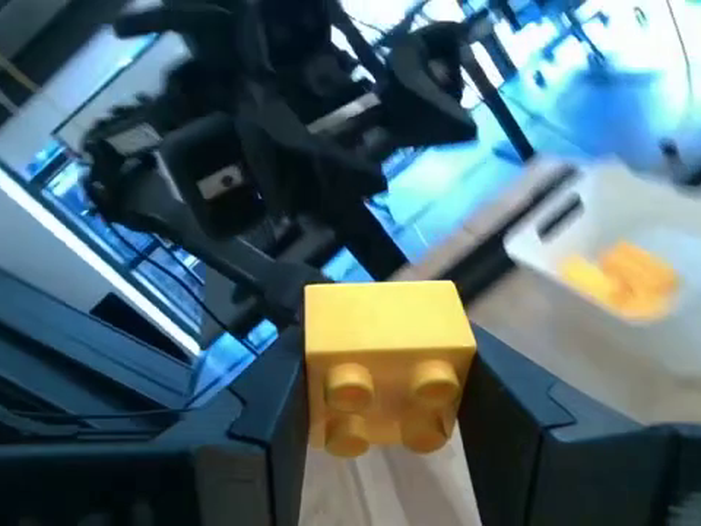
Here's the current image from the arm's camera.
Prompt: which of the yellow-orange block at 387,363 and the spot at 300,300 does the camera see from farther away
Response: the spot at 300,300

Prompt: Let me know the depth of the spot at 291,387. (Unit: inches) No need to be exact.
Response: 3 in

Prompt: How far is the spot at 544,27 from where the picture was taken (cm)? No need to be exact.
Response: 316 cm

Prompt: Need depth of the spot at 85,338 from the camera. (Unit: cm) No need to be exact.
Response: 288 cm

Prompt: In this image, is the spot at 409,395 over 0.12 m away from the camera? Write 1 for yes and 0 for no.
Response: 0

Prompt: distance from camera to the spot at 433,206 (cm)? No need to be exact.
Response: 294 cm

